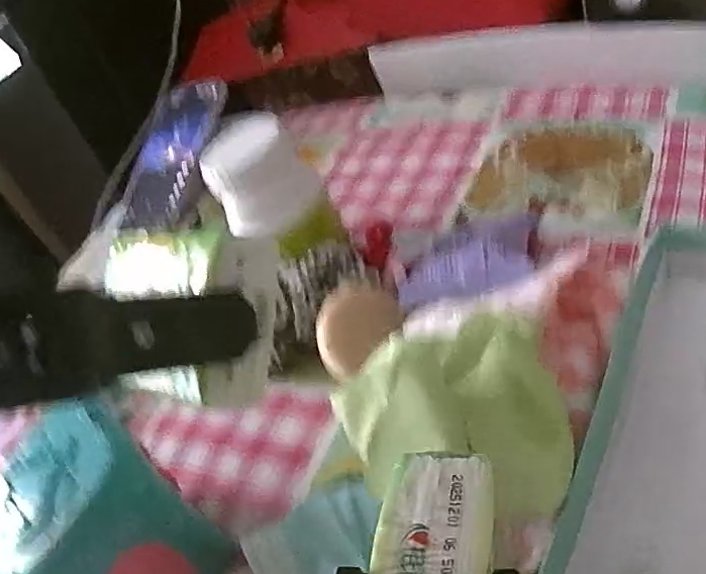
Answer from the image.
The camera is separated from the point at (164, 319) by 132 millimetres.
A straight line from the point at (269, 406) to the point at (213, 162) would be 136 millimetres long.
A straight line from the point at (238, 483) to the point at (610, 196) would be 257 millimetres long.
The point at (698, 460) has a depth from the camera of 201 millimetres.
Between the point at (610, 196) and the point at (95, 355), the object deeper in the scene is the point at (610, 196).
